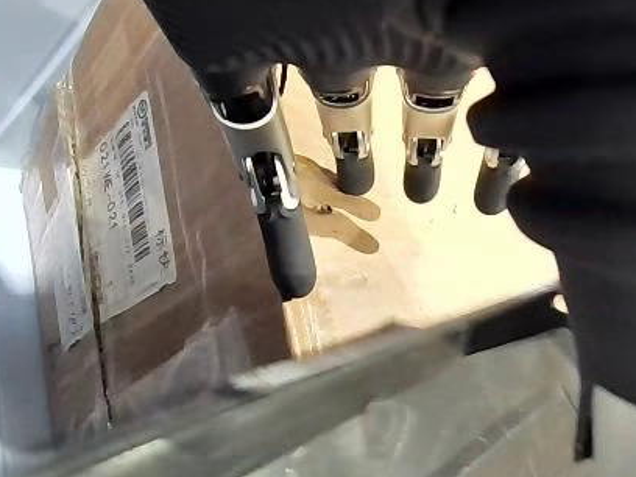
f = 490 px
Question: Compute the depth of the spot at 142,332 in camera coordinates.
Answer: 7.2 inches.

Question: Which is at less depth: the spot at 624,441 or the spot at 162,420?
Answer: The spot at 624,441.

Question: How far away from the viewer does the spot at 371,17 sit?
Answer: 2.8 inches.

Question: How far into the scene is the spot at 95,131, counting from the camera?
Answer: 8.8 inches.

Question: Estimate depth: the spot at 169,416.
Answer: 5.3 inches.

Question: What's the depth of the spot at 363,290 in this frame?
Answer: 5.8 inches.

